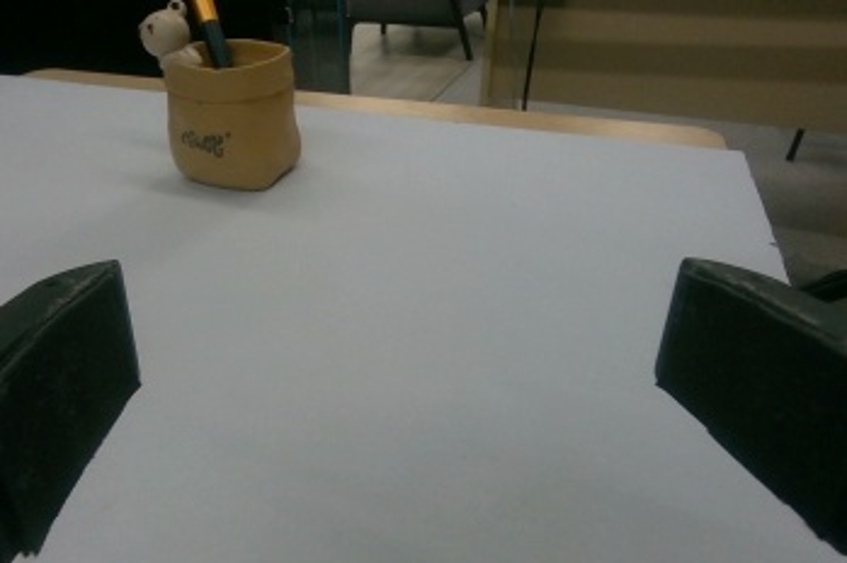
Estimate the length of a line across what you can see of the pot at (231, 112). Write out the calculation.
Physical span ≈ 7.8 cm
Edges: (169, 121), (295, 110)
Span in pixels = √((295 − 169)² + (121 − 110)²) = 126 px
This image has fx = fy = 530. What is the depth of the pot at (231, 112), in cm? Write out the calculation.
Distance from the camera = focal length × physical span / span in pixels = 530 × 7.8 / 126 = 32.8 cm
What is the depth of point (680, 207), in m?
0.283
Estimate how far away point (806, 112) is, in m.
1.240
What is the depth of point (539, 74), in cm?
144.1
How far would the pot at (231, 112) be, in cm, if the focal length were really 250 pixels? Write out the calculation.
Distance from the camera = focal length × physical span / span in pixels = 250 × 7.8 / 126 = 15.5 cm
